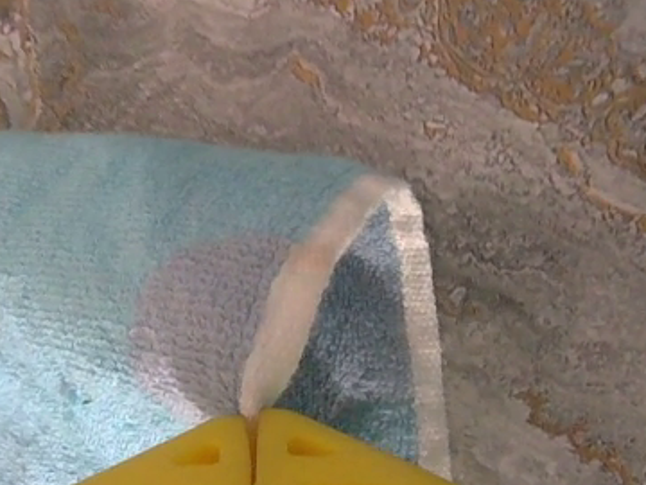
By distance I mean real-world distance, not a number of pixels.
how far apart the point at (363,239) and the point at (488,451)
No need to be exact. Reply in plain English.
The distance separating the point at (363,239) and the point at (488,451) is roughly 0.05 m.
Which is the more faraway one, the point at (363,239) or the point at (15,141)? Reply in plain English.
Of the point at (363,239) and the point at (15,141), the one sitting further away is the point at (15,141).
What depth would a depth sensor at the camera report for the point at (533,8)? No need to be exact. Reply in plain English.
The point at (533,8) is at a depth of 0.14 m.
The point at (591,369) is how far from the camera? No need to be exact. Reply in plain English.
The camera sees the point at (591,369) at a depth of 0.14 m.
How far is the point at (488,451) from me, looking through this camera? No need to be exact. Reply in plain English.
The z-distance from the camera to the point at (488,451) is 0.14 m.
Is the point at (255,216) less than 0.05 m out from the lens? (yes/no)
no
